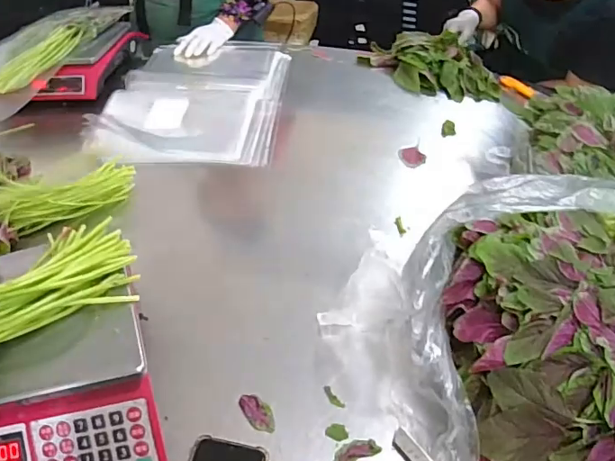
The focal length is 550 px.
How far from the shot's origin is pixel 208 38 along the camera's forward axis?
4.435 ft

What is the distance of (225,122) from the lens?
1.054m

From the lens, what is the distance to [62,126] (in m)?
1.156

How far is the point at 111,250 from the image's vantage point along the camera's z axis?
22.93 inches

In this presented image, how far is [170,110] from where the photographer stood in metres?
1.070

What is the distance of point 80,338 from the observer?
0.517m

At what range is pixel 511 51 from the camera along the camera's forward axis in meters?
1.422

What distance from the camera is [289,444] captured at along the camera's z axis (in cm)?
55.5
